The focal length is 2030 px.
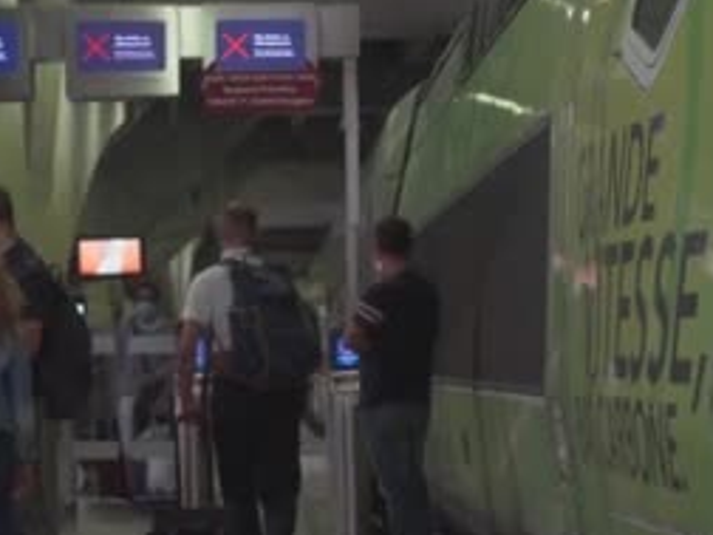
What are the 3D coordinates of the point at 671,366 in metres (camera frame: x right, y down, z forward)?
(0.59, 0.19, 3.83)

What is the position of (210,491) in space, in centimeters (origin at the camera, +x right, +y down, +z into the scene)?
(-69, 106, 959)

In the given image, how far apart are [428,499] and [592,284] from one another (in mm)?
5092

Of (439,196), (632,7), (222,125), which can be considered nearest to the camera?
(632,7)

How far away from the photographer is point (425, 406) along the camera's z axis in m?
8.95

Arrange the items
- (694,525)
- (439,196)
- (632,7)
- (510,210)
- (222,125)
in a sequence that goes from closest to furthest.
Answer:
1. (694,525)
2. (632,7)
3. (510,210)
4. (439,196)
5. (222,125)

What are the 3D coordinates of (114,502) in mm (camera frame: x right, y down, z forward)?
(-1865, 1812, 15597)

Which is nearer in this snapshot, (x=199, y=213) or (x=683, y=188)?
(x=683, y=188)

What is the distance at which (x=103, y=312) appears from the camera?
2629 centimetres

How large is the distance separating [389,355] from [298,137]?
31.4 m

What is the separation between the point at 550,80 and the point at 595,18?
31.2 inches

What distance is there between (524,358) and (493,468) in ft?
3.25

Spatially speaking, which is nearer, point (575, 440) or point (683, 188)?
point (683, 188)

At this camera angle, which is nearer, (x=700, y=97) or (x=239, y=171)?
(x=700, y=97)

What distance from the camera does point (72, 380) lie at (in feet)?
26.6

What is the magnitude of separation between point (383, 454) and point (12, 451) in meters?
2.02

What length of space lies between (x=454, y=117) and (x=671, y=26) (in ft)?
17.1

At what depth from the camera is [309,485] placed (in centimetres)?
1909

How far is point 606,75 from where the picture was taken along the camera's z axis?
15.1 ft

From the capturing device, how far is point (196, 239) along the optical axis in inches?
1765

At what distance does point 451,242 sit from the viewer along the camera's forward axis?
9.04m

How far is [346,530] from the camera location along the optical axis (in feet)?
37.2

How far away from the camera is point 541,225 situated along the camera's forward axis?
5.89 meters
